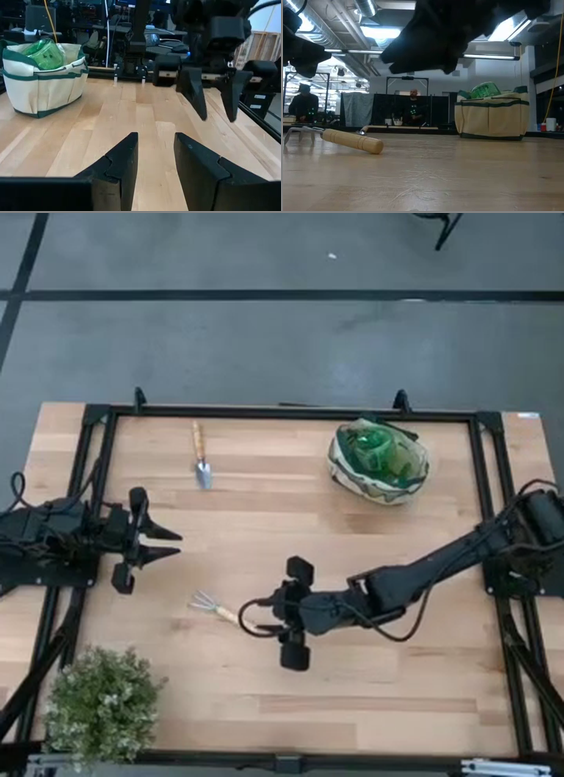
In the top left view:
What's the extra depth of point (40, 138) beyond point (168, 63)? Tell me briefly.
Depth difference is 71 mm.
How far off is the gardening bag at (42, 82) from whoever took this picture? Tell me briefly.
About 403 mm from the camera.
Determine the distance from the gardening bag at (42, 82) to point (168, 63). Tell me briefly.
They're about 275 mm apart.
